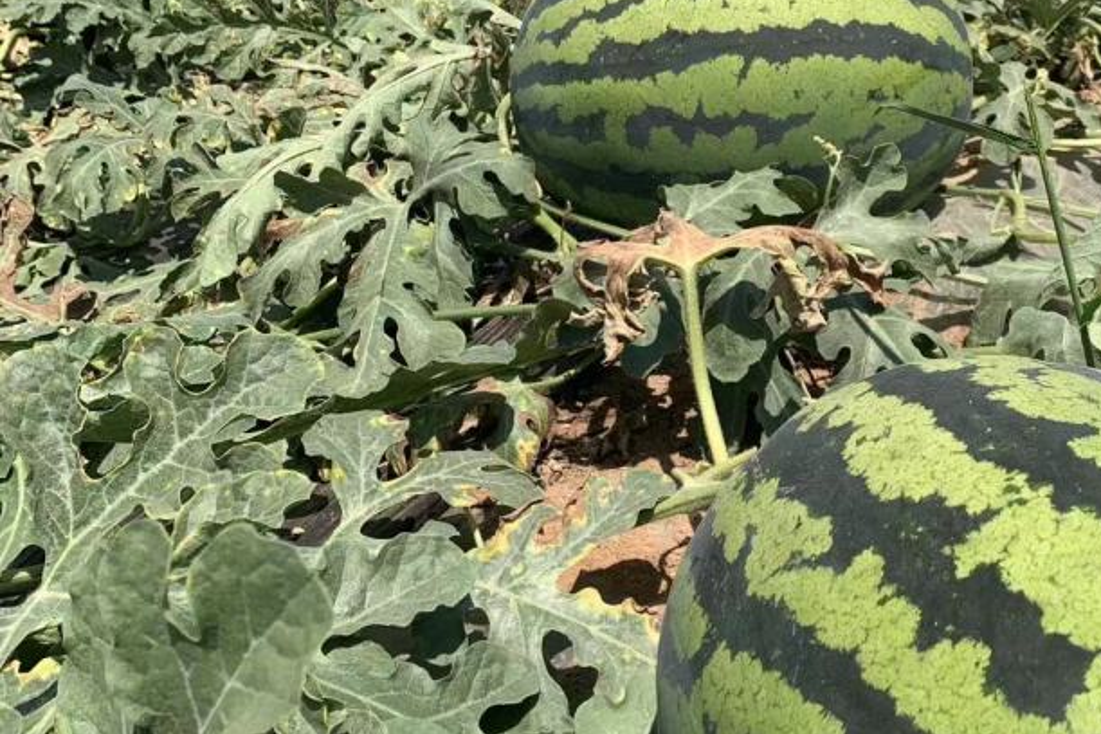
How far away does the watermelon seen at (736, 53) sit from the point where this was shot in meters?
roughly 1.157m

